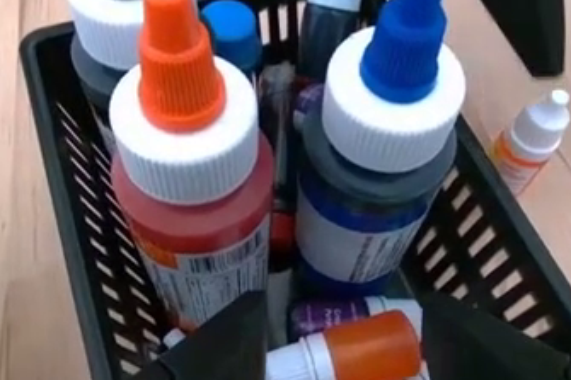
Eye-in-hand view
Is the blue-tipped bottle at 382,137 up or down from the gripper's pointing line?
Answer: To aim directly at the blue-tipped bottle at 382,137, the end effector must shift, in its own frame, up.
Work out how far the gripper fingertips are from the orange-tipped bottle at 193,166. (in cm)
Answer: The fingertips are 4.3 centimeters from the orange-tipped bottle at 193,166.
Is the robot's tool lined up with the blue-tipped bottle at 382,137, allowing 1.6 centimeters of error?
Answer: no
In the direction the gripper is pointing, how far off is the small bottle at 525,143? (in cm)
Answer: 8.6 centimeters forward.
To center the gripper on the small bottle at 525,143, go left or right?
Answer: My answer: right.
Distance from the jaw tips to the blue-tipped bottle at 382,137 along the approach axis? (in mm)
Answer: Estimated 7 millimeters.
